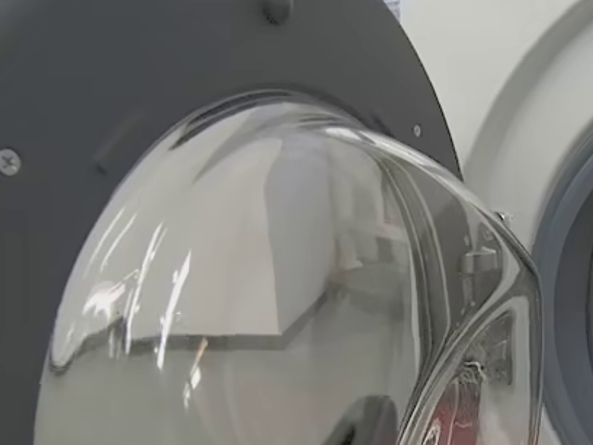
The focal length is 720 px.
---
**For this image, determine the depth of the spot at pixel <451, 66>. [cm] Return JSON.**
{"estimate_cm": 56.4}

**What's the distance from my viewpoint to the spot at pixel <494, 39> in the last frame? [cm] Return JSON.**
{"estimate_cm": 52.1}

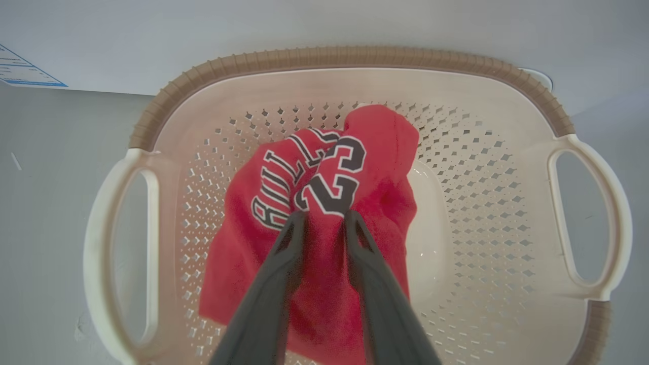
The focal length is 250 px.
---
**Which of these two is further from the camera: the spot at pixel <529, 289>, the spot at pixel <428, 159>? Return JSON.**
{"estimate": "spot at pixel <428, 159>"}

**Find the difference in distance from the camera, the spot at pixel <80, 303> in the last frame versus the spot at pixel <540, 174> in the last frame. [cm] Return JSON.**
{"estimate_cm": 7.7}

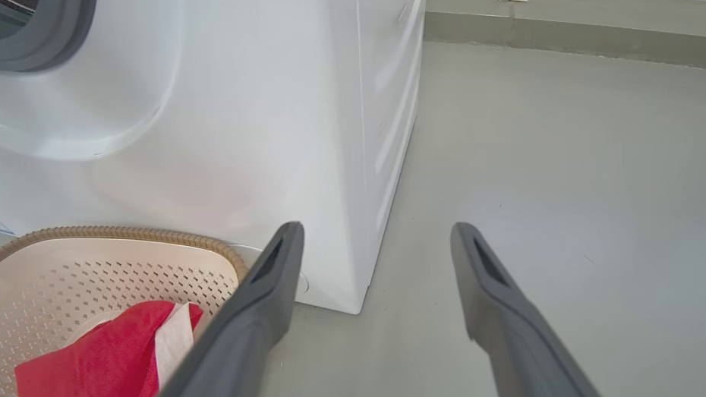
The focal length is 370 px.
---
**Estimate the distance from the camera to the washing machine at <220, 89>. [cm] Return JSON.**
{"estimate_cm": 24.3}

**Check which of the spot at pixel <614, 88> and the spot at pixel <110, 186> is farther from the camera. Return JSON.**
{"estimate": "spot at pixel <614, 88>"}

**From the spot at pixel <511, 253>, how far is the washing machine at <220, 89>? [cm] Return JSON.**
{"estimate_cm": 44.6}

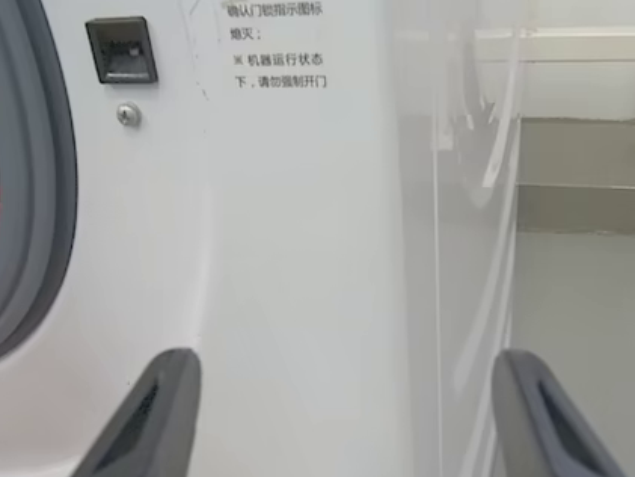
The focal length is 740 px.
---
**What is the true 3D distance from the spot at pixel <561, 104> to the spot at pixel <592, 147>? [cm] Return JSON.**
{"estimate_cm": 9.6}

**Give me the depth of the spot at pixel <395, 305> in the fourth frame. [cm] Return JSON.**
{"estimate_cm": 25.6}

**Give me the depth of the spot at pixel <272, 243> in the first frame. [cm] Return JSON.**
{"estimate_cm": 30.0}

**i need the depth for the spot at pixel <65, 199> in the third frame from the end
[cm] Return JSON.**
{"estimate_cm": 24.5}

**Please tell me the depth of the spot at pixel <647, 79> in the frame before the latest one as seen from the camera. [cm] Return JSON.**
{"estimate_cm": 81.6}

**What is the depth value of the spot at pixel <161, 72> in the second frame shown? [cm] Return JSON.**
{"estimate_cm": 17.6}

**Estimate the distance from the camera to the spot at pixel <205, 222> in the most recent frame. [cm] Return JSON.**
{"estimate_cm": 27.0}

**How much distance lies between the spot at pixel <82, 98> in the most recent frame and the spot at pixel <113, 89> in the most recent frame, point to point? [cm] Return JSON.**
{"estimate_cm": 1.5}

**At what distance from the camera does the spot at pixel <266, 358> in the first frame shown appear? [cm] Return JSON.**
{"estimate_cm": 29.1}

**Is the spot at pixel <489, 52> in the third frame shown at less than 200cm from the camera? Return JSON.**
{"estimate": true}

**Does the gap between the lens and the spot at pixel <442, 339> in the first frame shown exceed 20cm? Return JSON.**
{"estimate": true}

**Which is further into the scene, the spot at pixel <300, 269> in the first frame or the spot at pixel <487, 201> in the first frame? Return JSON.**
{"estimate": "spot at pixel <487, 201> in the first frame"}

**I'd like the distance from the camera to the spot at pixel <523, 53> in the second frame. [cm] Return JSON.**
{"estimate_cm": 19.2}

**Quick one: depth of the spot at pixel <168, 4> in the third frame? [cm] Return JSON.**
{"estimate_cm": 22.9}

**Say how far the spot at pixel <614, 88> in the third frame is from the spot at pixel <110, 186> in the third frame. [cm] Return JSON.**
{"estimate_cm": 95.2}

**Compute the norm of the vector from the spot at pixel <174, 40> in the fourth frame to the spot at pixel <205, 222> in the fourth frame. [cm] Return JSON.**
{"estimate_cm": 6.3}

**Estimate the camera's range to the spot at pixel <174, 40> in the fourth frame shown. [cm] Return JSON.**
{"estimate_cm": 25.3}

